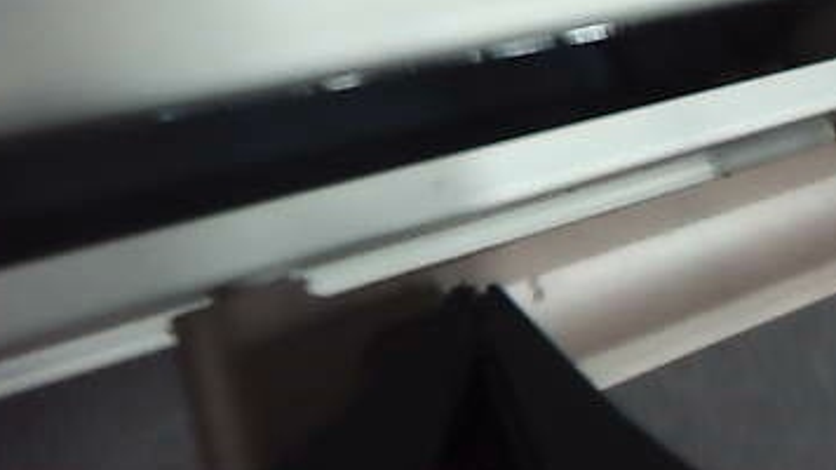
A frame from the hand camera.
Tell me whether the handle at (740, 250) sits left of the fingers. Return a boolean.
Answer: False
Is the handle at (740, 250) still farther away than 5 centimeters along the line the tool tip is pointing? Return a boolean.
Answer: False
